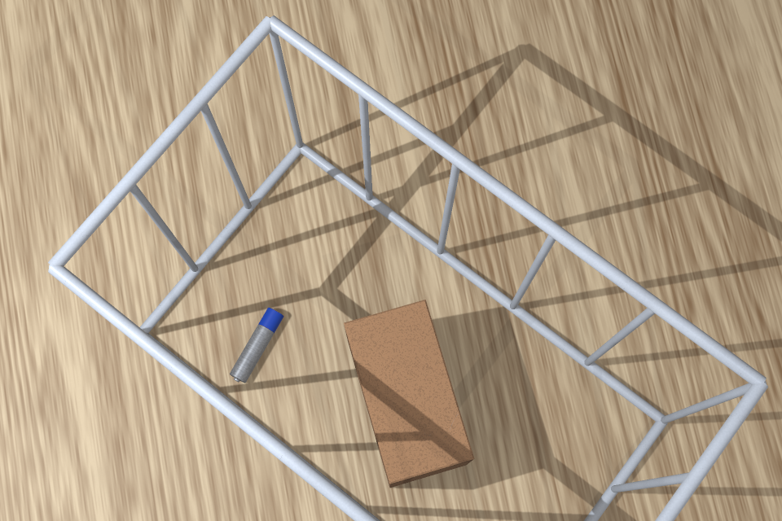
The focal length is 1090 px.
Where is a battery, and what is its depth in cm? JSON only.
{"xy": [257, 345], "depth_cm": 61.2}
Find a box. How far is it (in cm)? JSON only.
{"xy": [408, 393], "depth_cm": 55.3}
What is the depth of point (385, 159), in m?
0.65
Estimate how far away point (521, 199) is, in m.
0.46
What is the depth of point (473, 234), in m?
0.64
